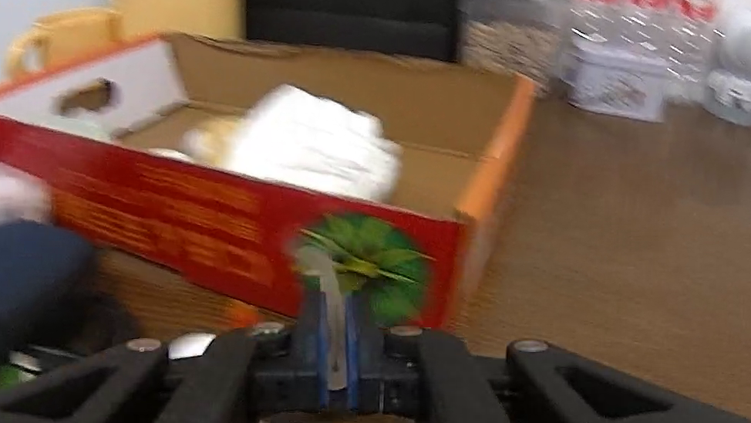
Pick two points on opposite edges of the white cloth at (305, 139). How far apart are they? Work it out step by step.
Physical size ~ 8.7 cm
Endpoints: (241, 123), (398, 164)
Apparent size = sqrt((398 - 241)**2 + (164 - 123)**2) = 162 px
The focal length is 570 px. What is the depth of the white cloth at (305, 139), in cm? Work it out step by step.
Distance from the camera = focal length * physical size / apparent size = 570 * 8.7 / 162 = 30.6 cm
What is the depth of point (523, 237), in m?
0.333
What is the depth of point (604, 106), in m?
0.556
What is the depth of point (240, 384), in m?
0.079
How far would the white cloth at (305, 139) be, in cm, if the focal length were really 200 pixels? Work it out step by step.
Distance from the camera = focal length * physical size / apparent size = 200 * 8.7 / 162 = 10.7 cm
